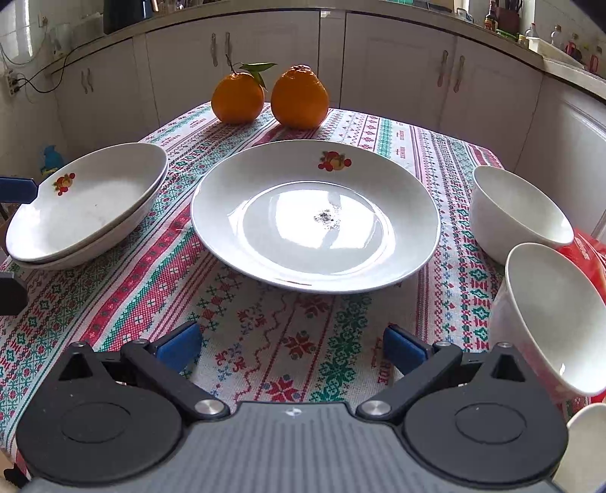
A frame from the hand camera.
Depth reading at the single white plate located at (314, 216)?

8.9 inches or so.

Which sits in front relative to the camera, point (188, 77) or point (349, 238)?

That would be point (349, 238).

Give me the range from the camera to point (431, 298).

Point (431, 298) sits about 6.8 inches away.

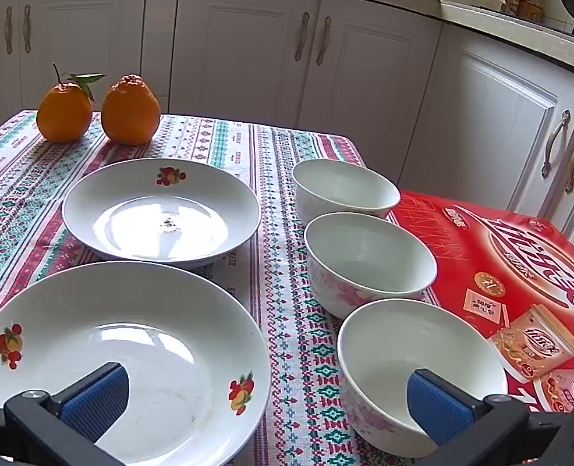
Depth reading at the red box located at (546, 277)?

18.8 inches or so.

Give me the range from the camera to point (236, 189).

Point (236, 189) sits about 16.9 inches away.

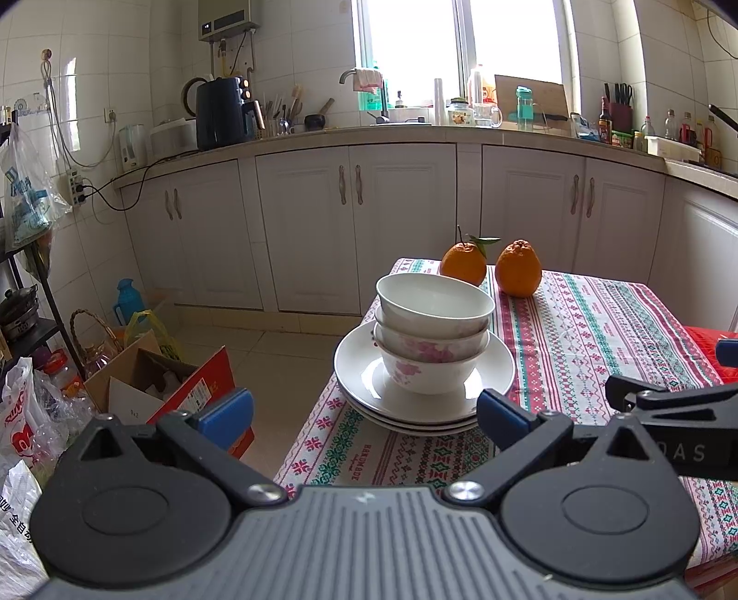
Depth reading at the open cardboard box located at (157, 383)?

36.1 inches or so.

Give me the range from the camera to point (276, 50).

Point (276, 50) sits about 52.6 inches away.

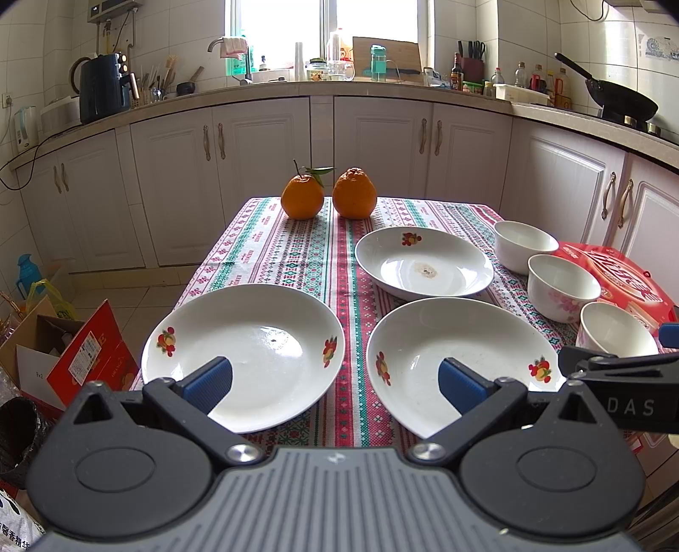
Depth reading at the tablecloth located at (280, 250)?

18.3 inches or so.

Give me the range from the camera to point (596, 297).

Point (596, 297) sits about 11.0 inches away.

